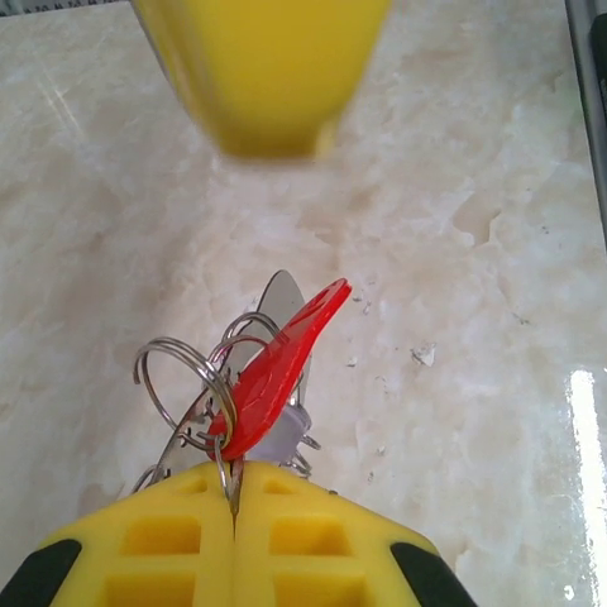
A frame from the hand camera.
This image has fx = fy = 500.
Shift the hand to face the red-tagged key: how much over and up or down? Move 0.5 cm right and 1.8 cm up to align with the red-tagged key.
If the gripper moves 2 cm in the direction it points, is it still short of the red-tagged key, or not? no
